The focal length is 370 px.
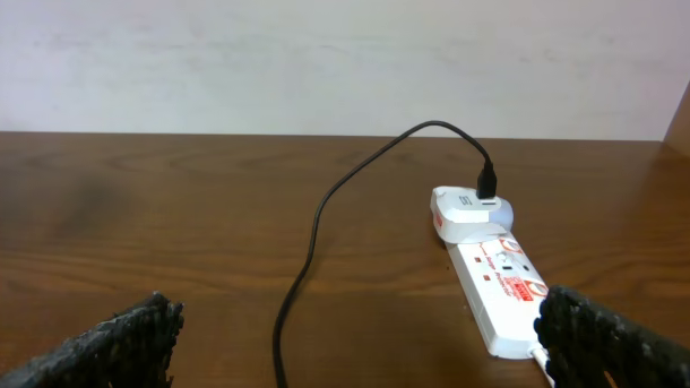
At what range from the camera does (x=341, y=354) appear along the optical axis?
0.27m

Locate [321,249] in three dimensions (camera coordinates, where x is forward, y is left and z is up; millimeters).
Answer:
(371, 23, -56)

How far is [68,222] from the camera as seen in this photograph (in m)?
0.40

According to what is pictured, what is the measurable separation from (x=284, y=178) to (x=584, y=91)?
50.4 centimetres

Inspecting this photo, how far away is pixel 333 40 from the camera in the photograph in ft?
1.79

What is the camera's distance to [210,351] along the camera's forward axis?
269 mm

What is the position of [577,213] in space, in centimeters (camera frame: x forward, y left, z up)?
(43.7, -28.0, -2.3)

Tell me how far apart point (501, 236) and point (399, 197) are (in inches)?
5.63

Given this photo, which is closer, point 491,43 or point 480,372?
point 480,372

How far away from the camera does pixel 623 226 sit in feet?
1.36

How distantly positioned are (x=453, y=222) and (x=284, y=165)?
273 millimetres

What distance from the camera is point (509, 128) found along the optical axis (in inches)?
24.55

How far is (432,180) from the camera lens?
494 mm

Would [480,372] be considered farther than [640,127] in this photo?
No

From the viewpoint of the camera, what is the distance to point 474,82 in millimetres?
582

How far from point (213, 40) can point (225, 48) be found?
0.065 feet

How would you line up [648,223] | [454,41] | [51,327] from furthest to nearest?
[454,41]
[648,223]
[51,327]

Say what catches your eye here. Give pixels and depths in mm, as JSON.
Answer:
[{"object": "pale wall", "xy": [327, 59], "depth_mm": 558}, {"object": "socket", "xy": [503, 291], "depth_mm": 290}]
